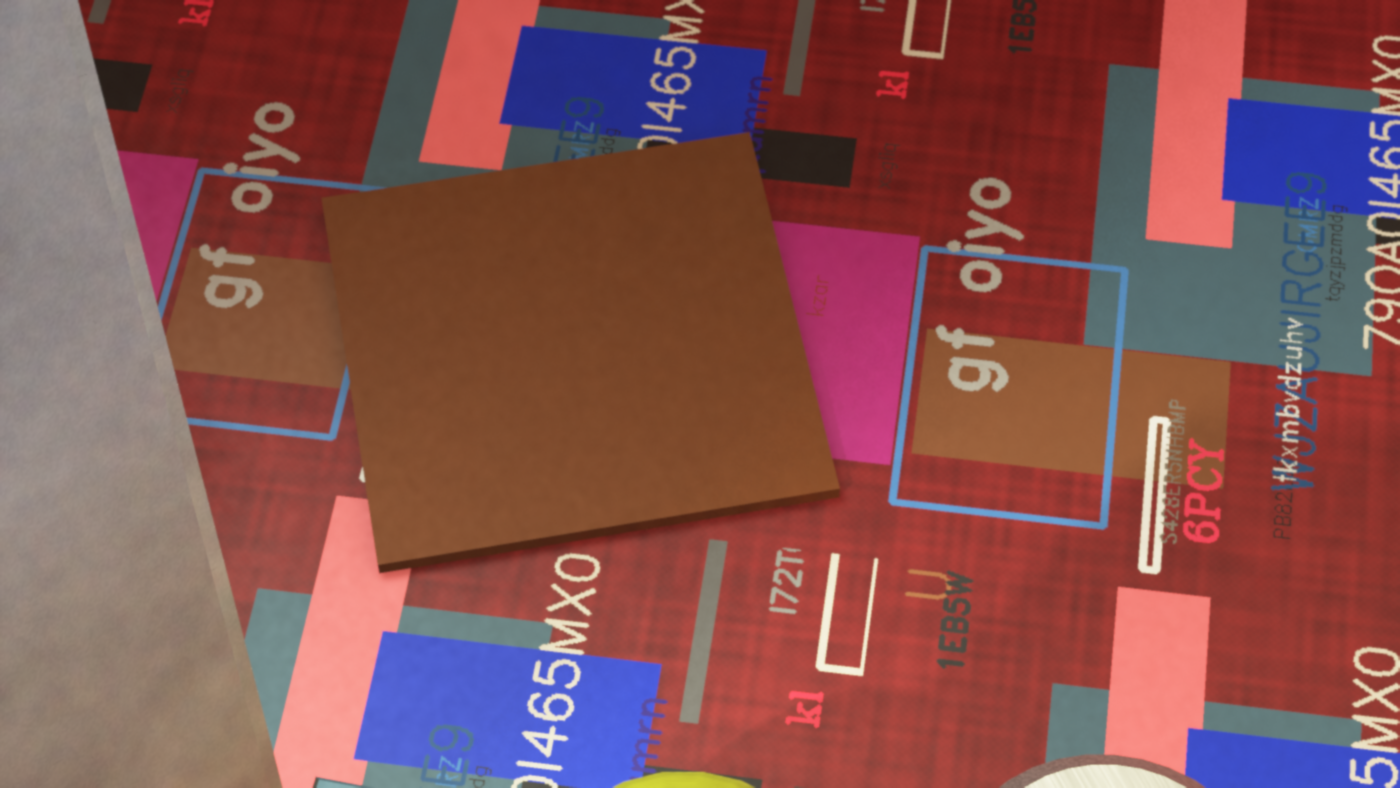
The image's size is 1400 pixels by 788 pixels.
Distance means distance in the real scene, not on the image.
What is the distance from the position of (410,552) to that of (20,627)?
0.18m

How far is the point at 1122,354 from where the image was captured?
721 mm

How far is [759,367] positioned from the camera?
71.5cm

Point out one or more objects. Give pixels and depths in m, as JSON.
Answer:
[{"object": "tile", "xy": [572, 352], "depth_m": 0.718}]

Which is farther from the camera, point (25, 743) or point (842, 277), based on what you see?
point (842, 277)

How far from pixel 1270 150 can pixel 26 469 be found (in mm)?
361

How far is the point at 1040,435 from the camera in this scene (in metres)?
0.71

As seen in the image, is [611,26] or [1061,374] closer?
[1061,374]

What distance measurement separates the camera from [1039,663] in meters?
0.68

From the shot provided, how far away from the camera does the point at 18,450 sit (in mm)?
491

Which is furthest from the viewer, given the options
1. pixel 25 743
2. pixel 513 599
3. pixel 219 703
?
pixel 513 599

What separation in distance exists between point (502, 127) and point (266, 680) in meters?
0.16

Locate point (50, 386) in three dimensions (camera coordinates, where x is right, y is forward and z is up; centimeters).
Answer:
(-10.1, 48.9, 0.1)

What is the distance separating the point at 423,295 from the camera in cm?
72.8

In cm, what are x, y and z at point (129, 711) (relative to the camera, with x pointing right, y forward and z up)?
(-10.3, 56.8, -5.7)

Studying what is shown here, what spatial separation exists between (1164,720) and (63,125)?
0.997 feet

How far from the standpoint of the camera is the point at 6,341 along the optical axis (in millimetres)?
472

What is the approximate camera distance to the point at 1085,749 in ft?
2.18
